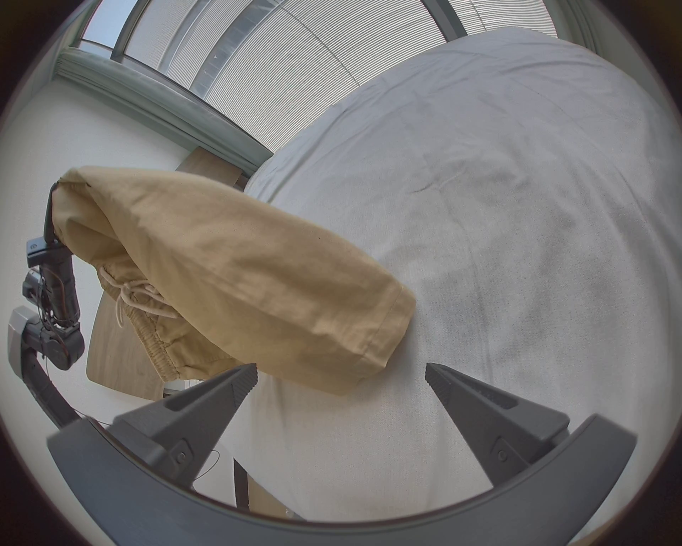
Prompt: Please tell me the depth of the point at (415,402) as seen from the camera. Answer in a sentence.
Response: The depth of the point at (415,402) is 13.6 centimetres.

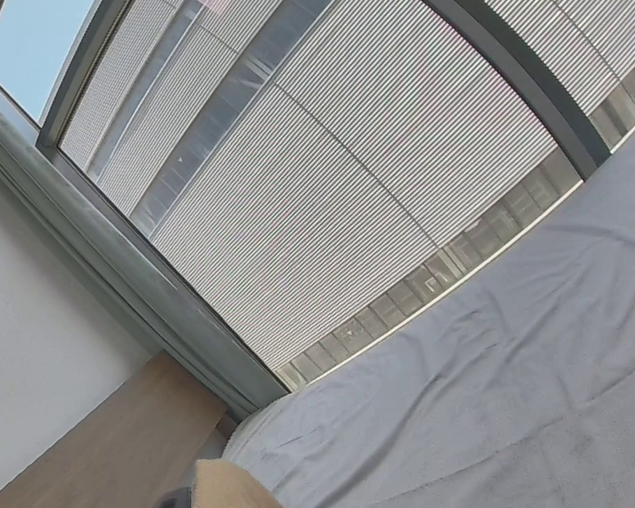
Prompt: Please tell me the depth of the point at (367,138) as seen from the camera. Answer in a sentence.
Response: The depth of the point at (367,138) is 123.1 centimetres.

